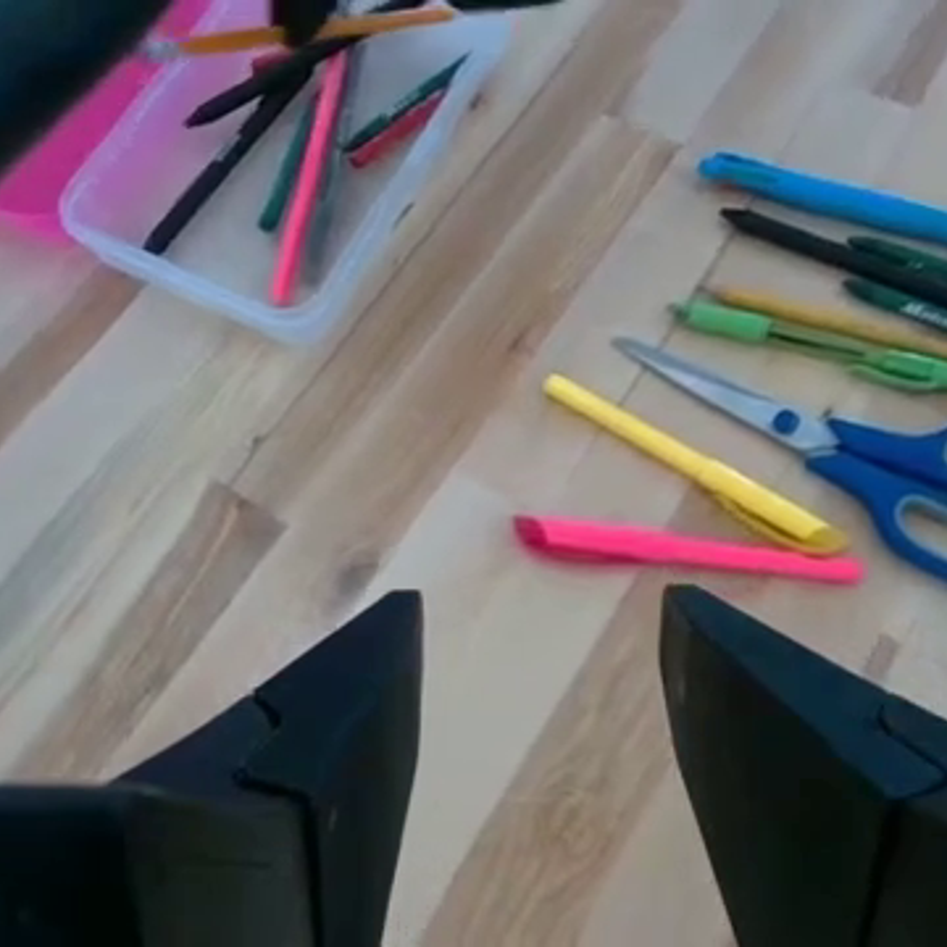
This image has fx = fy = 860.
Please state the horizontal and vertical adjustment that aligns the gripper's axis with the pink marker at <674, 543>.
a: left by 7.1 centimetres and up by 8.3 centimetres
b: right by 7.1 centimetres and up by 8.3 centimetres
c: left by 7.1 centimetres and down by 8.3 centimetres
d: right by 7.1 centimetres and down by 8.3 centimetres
d: right by 7.1 centimetres and down by 8.3 centimetres
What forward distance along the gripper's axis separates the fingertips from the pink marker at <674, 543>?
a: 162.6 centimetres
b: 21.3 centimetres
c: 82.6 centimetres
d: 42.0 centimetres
b: 21.3 centimetres
